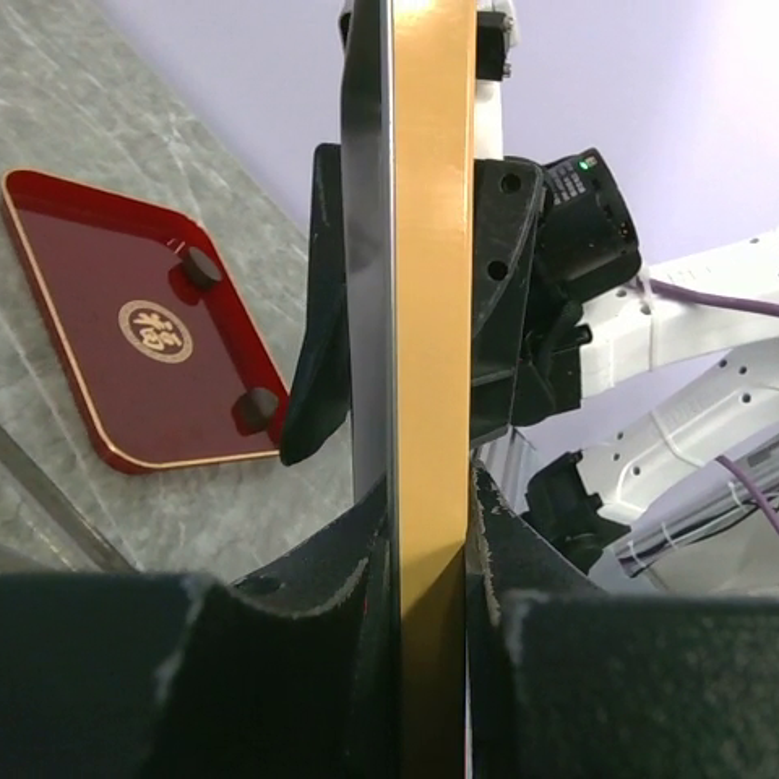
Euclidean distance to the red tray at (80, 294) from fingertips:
387 millimetres
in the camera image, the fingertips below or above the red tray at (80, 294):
below
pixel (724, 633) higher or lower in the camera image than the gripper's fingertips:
lower
